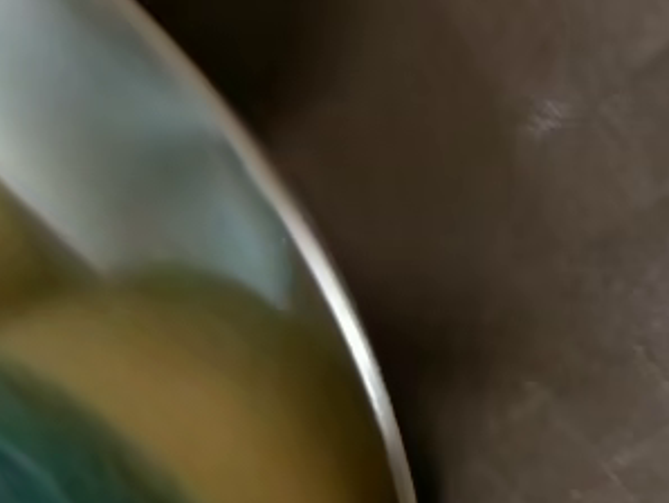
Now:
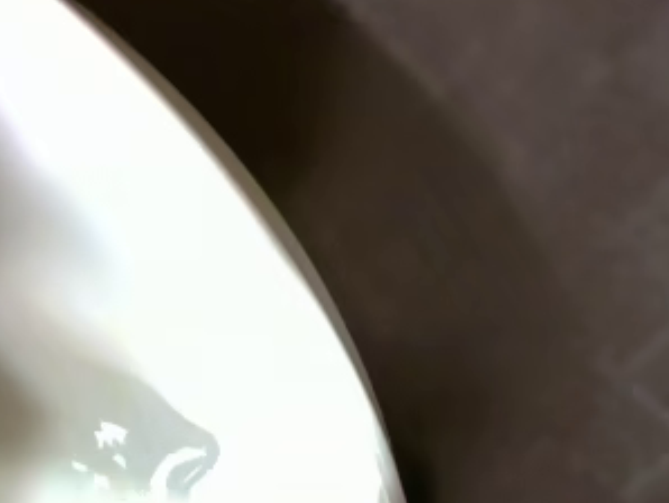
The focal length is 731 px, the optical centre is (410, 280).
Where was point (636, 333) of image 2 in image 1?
out of view
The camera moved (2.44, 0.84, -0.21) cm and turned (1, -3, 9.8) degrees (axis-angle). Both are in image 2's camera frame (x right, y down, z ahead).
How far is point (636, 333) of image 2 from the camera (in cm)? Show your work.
In image 1: out of view, so can't triangulate
Estimated depth: about 8.4 cm
